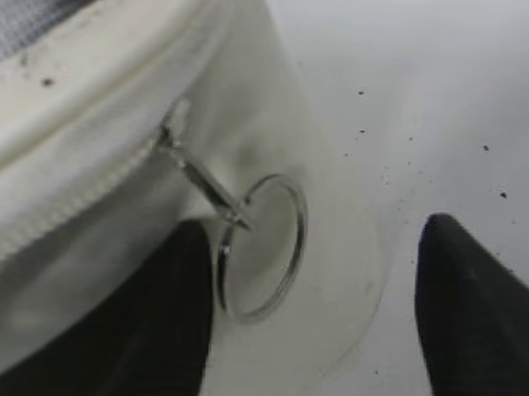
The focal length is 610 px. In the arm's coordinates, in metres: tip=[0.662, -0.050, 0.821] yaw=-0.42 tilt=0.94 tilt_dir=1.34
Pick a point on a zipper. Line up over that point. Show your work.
Zipper: pixel (29, 226)
Where the gripper would land: (378, 345)
Gap right in the image ≈ -0.025 m
Gap up in the image ≈ -0.007 m, after correcting for the viewing angle (in raw pixels, the point is above the landing spot)
Image right, in the arm's axes = (cos(yaw), sin(yaw)) = (cos(-0.42), sin(-0.42)) = (0.913, -0.408)
Image up, in the arm's axes = (-sin(yaw), cos(yaw)) = (0.408, 0.913)
Move = gap right * image right + gap up * image up = -0.025 * (0.913, -0.408) + (-0.007) * (0.408, 0.913) = (-0.026, 0.004) m
New position = tip + move = (0.662, -0.050) + (-0.026, 0.004) = (0.636, -0.046) m
Distance to move = sqrt((-0.026)^2 + 0.004^2) = 0.026 m
Lined up before moving (within 0.02 m)? 0.026 >= 0.02, so no
